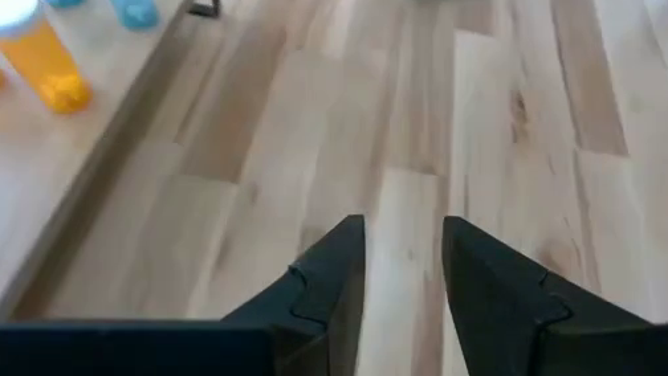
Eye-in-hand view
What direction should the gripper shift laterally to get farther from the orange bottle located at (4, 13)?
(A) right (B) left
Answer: (A)
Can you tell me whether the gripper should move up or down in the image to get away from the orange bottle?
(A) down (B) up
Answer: (A)
